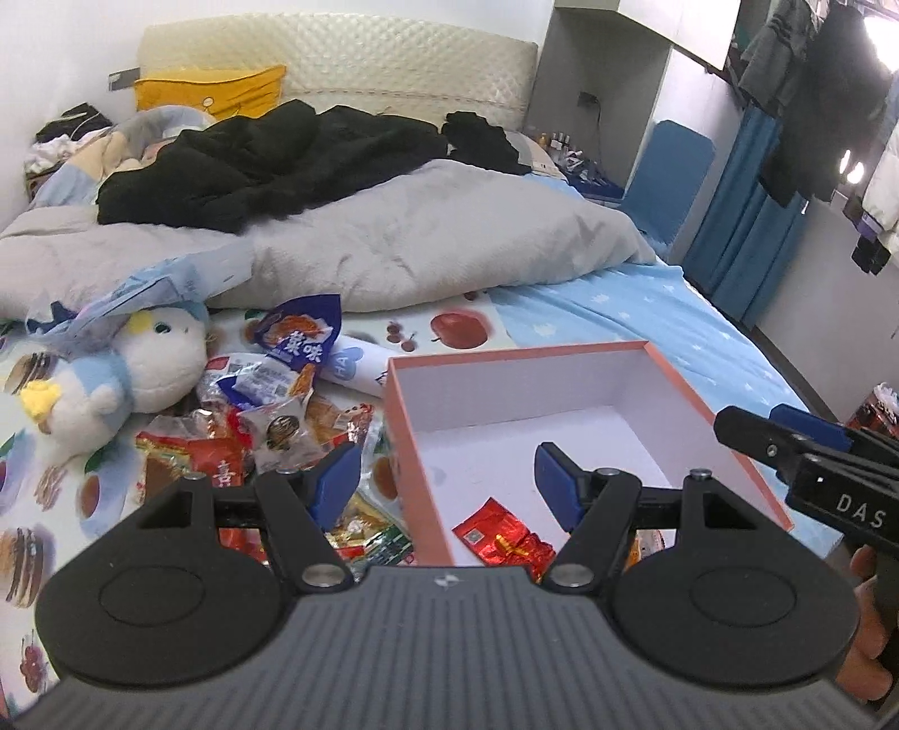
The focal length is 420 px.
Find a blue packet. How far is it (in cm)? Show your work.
Position in the image: (304, 337)
Endpoints: (293, 299), (302, 369)
Size in the image = sqrt((302 - 293)**2 + (369 - 299)**2) = 71 px
Real size ~ 8.0 cm
Distance = focal length * real size / size in the image = 420 * 8.0 / 71 = 47.3 cm
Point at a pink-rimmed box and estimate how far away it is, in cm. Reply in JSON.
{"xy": [419, 494], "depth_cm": 31.7}
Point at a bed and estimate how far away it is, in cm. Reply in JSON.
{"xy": [617, 304], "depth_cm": 79.2}
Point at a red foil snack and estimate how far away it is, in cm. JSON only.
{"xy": [496, 534], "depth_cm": 37.9}
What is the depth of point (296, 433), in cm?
39.6
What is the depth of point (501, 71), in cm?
163.9
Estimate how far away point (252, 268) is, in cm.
53.1
